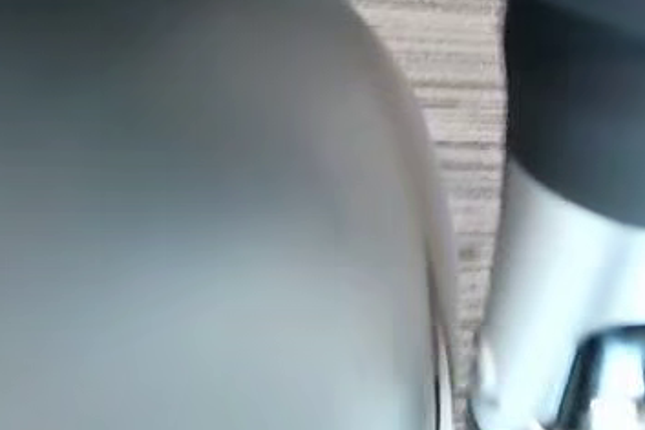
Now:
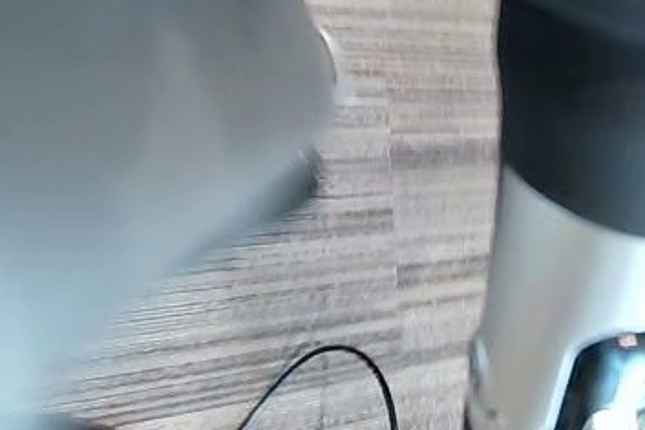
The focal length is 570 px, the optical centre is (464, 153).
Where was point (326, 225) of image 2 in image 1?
hidden
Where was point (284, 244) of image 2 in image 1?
hidden
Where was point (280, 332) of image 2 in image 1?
hidden
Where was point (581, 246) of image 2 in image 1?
moved
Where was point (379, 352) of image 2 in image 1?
out of view
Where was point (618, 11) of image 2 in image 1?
on the gripper
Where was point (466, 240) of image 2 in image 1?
out of view
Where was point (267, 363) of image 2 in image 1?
out of view
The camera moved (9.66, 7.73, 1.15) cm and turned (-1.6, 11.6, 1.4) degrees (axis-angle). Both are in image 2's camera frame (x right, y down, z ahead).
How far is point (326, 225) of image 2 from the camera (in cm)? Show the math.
In image 1: hidden, so can't triangulate
Depth by eye ≈ 59.4 cm
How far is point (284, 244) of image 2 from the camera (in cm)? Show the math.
In image 1: hidden, so can't triangulate
Depth by eye ≈ 57.7 cm
